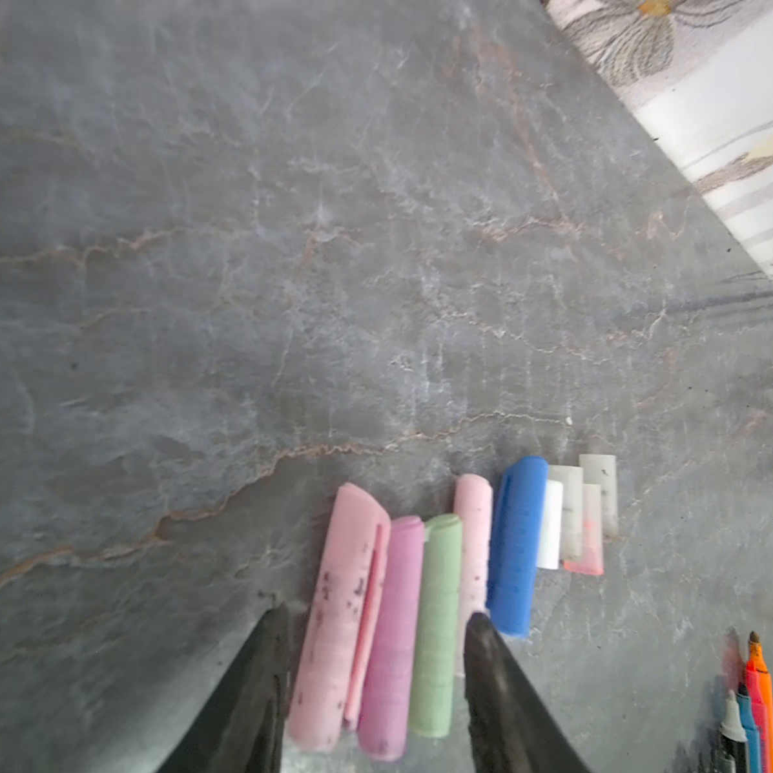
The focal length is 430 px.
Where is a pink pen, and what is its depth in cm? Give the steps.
Location: (335, 641)
Opposite edges: (309, 613), (375, 626)
Size in the image = sqrt((375 - 309)^2 + (626 - 613)^2) = 67 px
True size ≈ 1.8 cm
Distance = focal length * true size / size in the image = 430 * 1.8 / 67 = 11.6 cm
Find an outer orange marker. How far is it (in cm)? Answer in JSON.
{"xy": [757, 666], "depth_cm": 33.3}
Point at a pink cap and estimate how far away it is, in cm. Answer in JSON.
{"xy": [387, 684], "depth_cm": 12.1}
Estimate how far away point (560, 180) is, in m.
0.218
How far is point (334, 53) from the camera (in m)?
0.136
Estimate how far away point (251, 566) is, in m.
0.108
